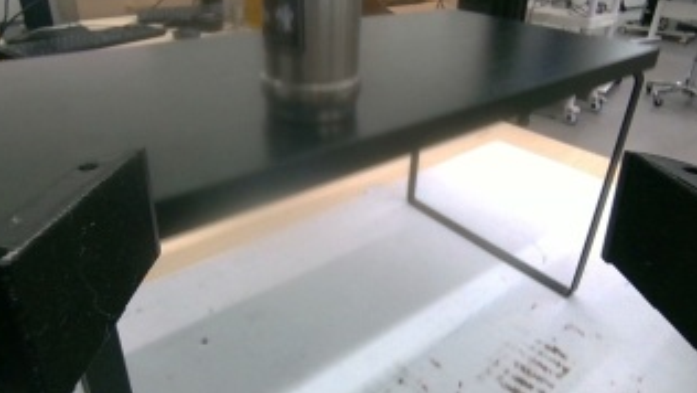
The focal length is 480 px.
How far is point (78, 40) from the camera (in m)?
1.296
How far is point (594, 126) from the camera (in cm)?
258.0
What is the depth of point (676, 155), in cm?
228.2
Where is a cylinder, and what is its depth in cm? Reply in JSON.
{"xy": [309, 7], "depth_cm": 17.6}
